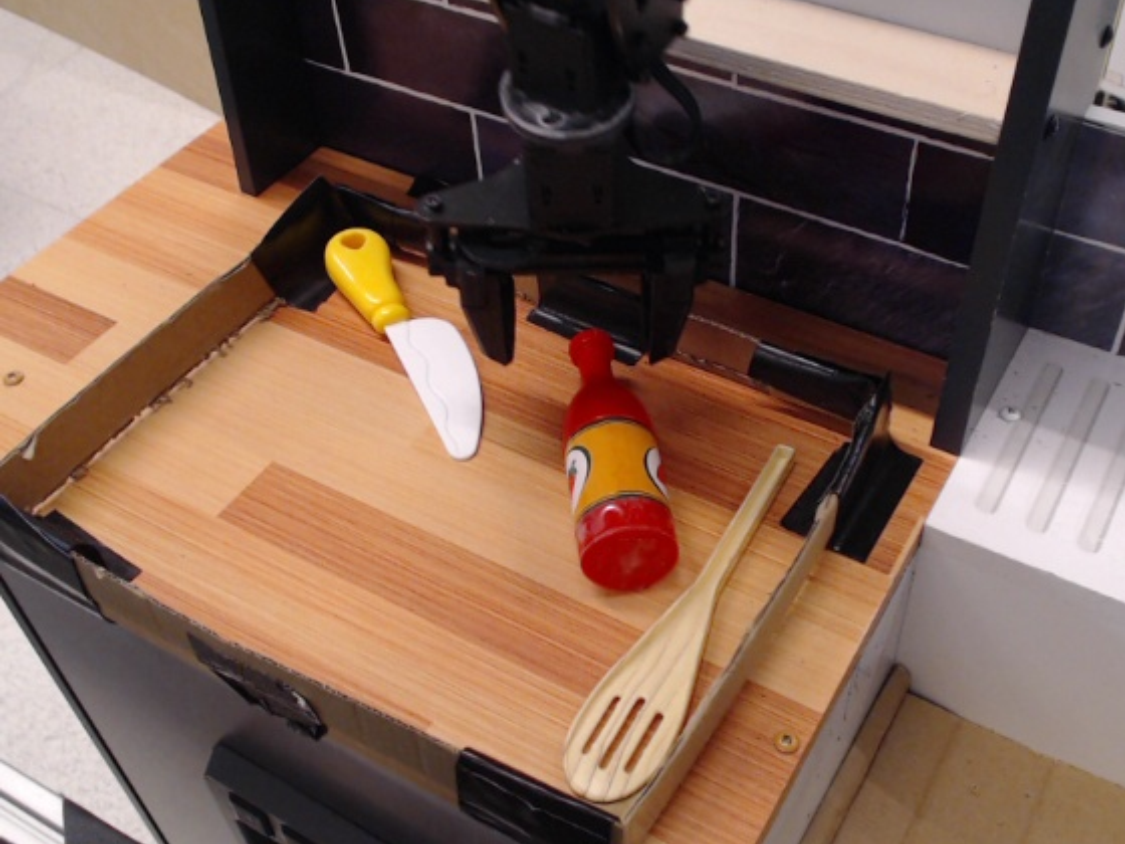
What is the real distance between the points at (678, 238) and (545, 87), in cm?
7.6
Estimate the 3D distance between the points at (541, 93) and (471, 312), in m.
0.091
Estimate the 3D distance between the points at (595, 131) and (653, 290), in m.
0.073
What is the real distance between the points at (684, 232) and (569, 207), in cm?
4.3
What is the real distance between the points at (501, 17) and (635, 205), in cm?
7.7
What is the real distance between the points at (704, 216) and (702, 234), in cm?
1.3
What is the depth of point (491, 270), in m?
0.407
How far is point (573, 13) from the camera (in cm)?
33.2
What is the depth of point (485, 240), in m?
0.414
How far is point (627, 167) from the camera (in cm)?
41.2
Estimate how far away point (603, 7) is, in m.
0.334
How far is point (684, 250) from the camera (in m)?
0.408
